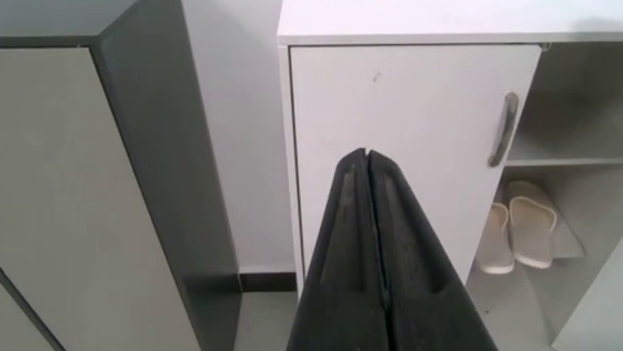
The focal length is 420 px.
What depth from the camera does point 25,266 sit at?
55.7cm

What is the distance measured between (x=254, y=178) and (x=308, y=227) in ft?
1.003

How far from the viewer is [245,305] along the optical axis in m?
0.947

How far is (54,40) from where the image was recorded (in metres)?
0.382

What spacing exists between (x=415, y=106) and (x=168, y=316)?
1.553 feet

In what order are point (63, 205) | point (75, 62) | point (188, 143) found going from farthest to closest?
point (188, 143)
point (63, 205)
point (75, 62)

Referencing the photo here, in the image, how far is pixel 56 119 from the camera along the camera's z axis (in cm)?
42.6

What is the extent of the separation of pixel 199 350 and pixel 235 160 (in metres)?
0.322

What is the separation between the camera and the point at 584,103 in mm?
619

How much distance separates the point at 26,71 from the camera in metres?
0.397

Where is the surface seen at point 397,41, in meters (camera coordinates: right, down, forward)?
(0.076, -0.116, 0.363)

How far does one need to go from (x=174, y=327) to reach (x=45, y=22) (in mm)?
445

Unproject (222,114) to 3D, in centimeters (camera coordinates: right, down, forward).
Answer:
(-14.5, -10.0, 70.4)

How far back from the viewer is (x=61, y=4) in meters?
0.453

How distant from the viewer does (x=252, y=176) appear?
0.782 m

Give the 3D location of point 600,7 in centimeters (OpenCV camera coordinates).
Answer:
(29.4, -17.1, 41.2)

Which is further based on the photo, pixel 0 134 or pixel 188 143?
pixel 188 143

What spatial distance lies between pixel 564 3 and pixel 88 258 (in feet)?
2.056

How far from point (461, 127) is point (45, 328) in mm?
655

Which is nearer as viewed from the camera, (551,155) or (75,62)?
(75,62)

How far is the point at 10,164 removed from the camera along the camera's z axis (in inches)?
18.06

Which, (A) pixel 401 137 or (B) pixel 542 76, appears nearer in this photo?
(A) pixel 401 137

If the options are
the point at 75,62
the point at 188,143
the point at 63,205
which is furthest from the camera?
the point at 188,143
